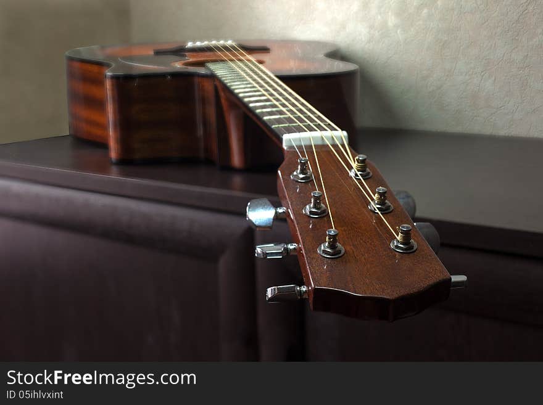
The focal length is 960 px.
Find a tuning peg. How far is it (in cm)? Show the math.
Position in the image: (274, 250)
Edges: (255, 253), (297, 248)
Size in pixels = √((297 − 255)² + (253 − 248)²) = 42 px
Physical size ≈ 2.8 cm
Depth = focal length × physical size / size in pixels = 960 × 2.8 / 42 = 64.0 cm
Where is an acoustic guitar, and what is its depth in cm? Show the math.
Position in the image: (263, 133)
Edges: (87, 47), (448, 290)
Size in pixels = √((448 − 87)² + (290 − 47)²) = 435 px
Physical size ≈ 40.1 cm
Depth = focal length × physical size / size in pixels = 960 × 40.1 / 435 = 88.5 cm
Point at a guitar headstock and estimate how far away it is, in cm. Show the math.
Position in the image: (353, 243)
Edges: (279, 174), (425, 307)
Size in pixels = √((425 − 279)² + (307 − 174)²) = 197 px
Physical size ≈ 12.3 cm
Depth = focal length × physical size / size in pixels = 960 × 12.3 / 197 = 59.9 cm
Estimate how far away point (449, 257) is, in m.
0.78
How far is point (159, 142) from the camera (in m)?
0.93
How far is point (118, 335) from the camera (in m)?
0.94
